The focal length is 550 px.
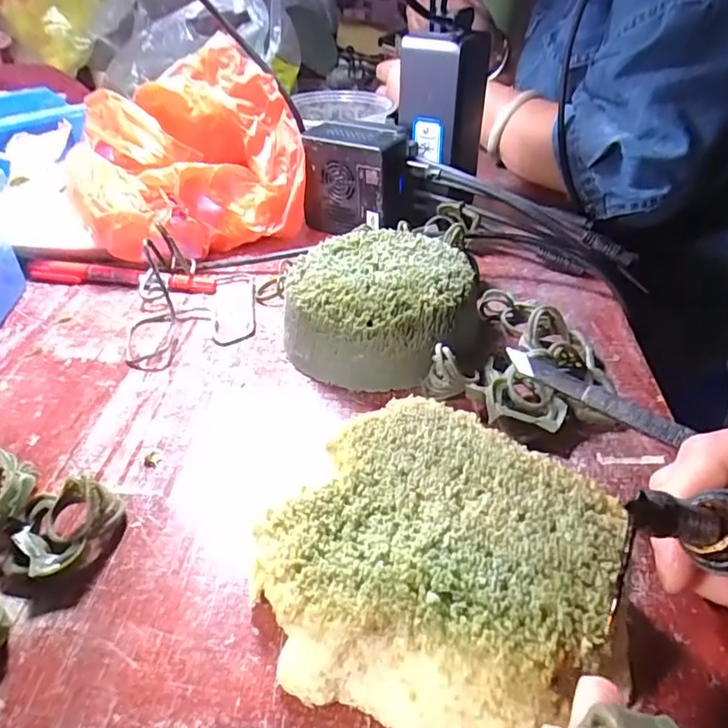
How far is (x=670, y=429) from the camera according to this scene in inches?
7.37

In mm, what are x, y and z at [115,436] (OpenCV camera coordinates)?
(-121, 35, 265)

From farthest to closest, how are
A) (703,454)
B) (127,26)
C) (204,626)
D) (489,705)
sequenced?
(127,26), (204,626), (703,454), (489,705)

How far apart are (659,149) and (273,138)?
0.947ft

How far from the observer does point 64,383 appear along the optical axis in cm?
29.8

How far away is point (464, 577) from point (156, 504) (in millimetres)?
139

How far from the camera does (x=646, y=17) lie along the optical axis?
40.3 centimetres

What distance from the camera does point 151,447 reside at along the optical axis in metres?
0.258

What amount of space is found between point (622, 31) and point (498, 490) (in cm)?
41.8

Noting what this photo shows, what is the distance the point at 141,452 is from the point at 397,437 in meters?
0.130

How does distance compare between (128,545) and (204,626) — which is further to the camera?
(128,545)

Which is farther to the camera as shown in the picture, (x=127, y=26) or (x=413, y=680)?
(x=127, y=26)

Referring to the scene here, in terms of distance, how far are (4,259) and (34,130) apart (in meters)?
0.140

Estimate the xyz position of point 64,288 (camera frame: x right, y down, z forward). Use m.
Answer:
(-0.208, -0.052, 0.379)

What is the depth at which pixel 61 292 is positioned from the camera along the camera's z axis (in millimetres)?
376

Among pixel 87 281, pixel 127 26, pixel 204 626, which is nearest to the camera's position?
pixel 204 626

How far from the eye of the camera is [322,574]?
6.18 inches

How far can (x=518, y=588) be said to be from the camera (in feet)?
0.497

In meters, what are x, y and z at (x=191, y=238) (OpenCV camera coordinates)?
(-0.123, -0.090, 0.391)

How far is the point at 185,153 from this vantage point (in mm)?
386

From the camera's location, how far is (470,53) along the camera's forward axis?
380 mm

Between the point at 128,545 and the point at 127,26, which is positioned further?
the point at 127,26

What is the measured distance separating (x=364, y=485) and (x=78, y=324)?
251 millimetres
